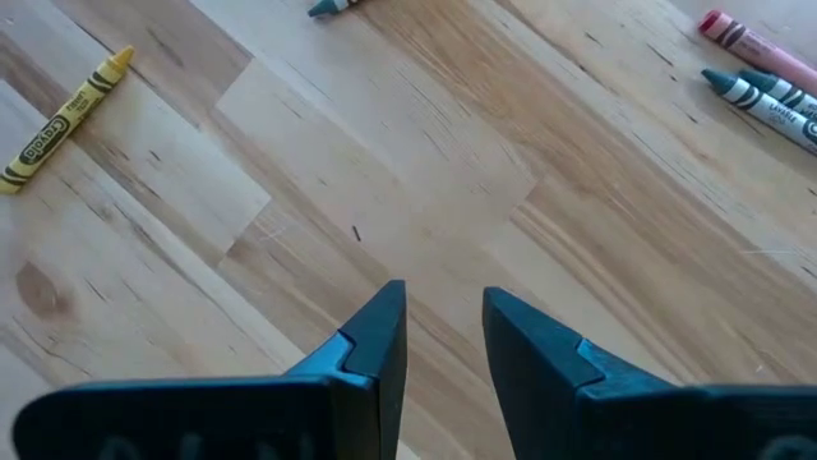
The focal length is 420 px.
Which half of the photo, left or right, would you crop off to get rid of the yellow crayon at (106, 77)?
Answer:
left
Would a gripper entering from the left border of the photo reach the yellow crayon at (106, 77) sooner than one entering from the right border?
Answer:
yes
